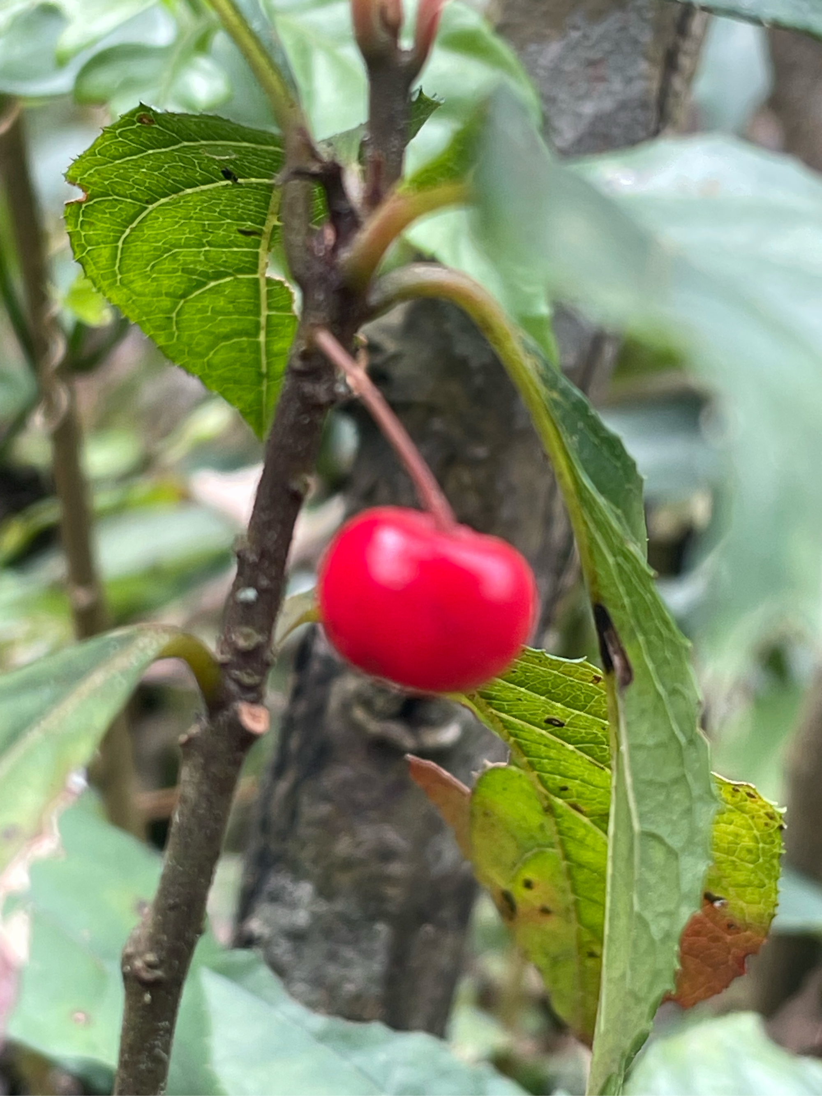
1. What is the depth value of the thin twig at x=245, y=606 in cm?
6.5 centimetres
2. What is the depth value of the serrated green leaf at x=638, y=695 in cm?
6.4 centimetres
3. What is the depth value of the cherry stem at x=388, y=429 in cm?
5.4 centimetres
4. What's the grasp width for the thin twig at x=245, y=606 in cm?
0.2 centimetres
